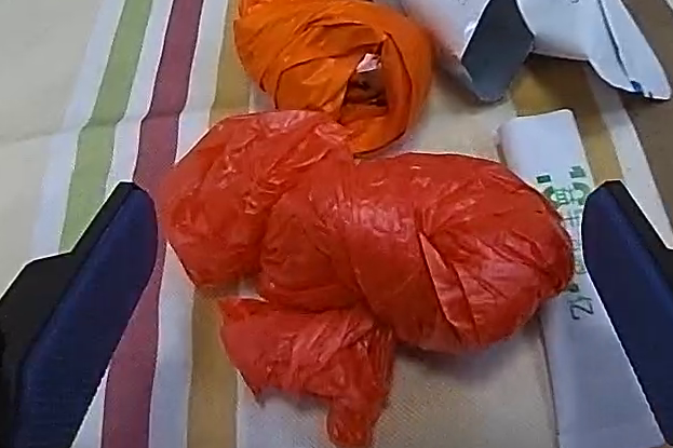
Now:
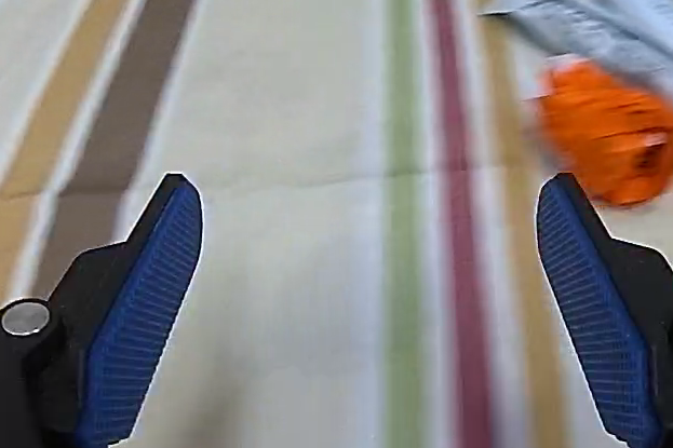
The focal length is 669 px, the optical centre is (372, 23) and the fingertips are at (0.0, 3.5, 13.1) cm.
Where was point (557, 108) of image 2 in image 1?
[248, 33]
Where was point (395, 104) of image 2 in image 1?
[123, 42]
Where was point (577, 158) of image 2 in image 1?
[276, 97]
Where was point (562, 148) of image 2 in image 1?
[257, 83]
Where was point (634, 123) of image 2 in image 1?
[337, 43]
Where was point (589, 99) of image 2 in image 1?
[280, 18]
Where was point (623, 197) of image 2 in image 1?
[350, 141]
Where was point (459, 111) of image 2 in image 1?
[187, 44]
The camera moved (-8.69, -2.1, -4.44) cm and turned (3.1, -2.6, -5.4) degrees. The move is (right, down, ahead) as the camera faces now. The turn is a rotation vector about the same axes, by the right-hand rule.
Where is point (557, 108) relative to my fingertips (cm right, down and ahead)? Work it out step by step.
In image 1: (248, 33)
Lens distortion: small
With the camera's turn undone = (248, 33) rotated by (-3.1, 2.6, 5.4) degrees = (277, 59)
Parallax in x = 277 − 557 = -280 px
Pixels from centre = 277 − 372 = -95 px
Depth = (focal length × move right − pixels from centre × move ahead) / parallax = (669 × (-8.69) − (-95) × (-4.44)) / (-280) = (-5813.61 − 421.8) / (-280) = -6235.41 / (-280) = 22.3 cm
Right of the camera ≈ 6.3 cm
Down from the camera ≈ 2.9 cm
Offset = (right, down, depth) − fingertips = (6.3, 2.9, 22.3) − (0.0, 3.5, 13.1) = (6.3, -0.6, 9.2) cm
Between the fingers? no
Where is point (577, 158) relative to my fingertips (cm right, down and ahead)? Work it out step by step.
In image 1: (276, 97)
Lens distortion: small
With the camera's turn undone = (276, 97) rotated by (-3.1, 2.6, 5.4) degrees = (298, 125)
Parallax in x = 298 − 577 = -279 px
Pixels from centre = 298 − 372 = -74 px
Depth = (focal length × move right − pixels from centre × move ahead) / parallax = (669 × (-8.69) − (-74) × (-4.44)) / (-279) = (-5813.61 − 328.56) / (-279) = -6142.17 / (-279) = 22.0 cm
Right of the camera ≈ 7.1 cm
Down from the camera ≈ 4.7 cm
Offset = (right, down, depth) − fingertips = (7.1, 4.7, 22.0) − (0.0, 3.5, 13.1) = (7.1, 1.2, 8.9) cm
Between the fingers? no
